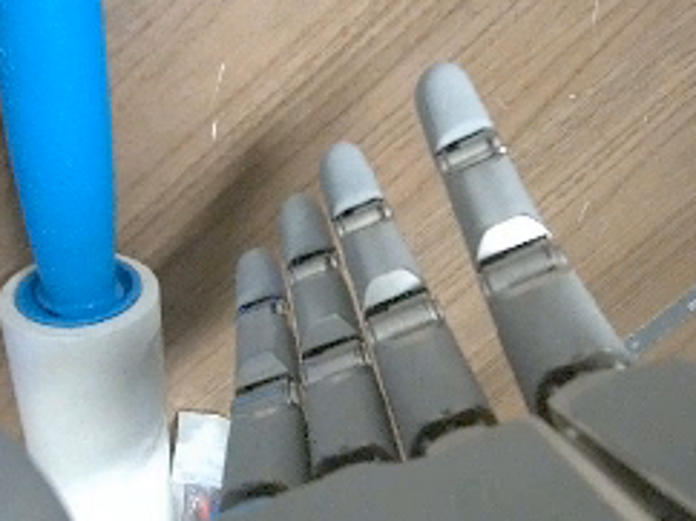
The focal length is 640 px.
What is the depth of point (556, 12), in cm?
23.7
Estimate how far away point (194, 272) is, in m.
0.242
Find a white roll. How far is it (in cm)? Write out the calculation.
Pixel: (84, 367)
Edges: (25, 425), (166, 413)
Span in pixels = √((166 - 25)² + (425 - 413)²) = 142 px
Real span ≈ 4.5 cm
Depth = focal length · real span / span in pixels = 640 · 4.5 / 142 = 20.3 cm
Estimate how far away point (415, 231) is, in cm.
26.4
